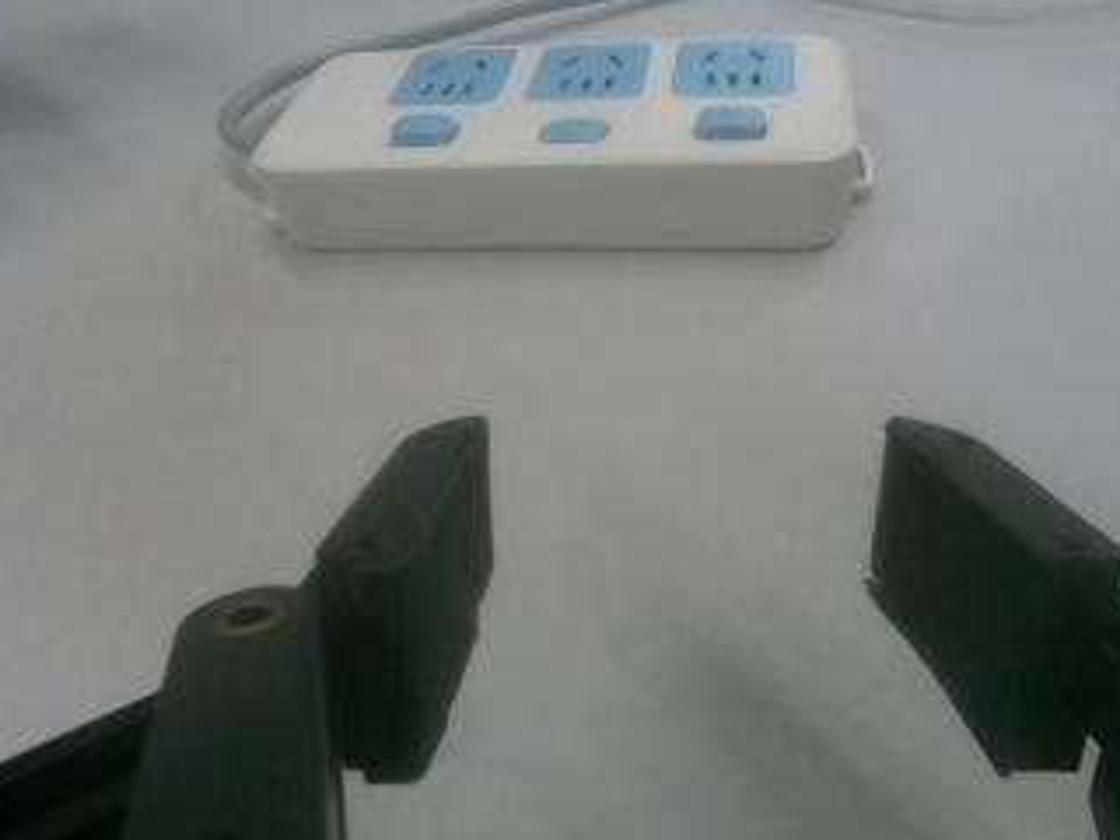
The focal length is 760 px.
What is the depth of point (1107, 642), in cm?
6.9
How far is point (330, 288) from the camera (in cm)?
21.8
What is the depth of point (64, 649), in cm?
15.1
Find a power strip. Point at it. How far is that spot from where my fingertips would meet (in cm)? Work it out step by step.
Where the fingertips would meet: pixel (678, 464), depth: about 11.2 cm
Power strip: pixel (628, 145), depth: about 19.9 cm
Forward = object depth - fingertip depth = 19.9 - 11.2 = 8.7 cm
Right of the fingertips: about -0.6 cm
Down from the fingertips: about -7.8 cm
Straight-line distance = sqrt(forward^2 + right^2 + down^2) = sqrt(8.7^2 + (-0.6)^2 + (-7.8)^2) = 11.7 cm
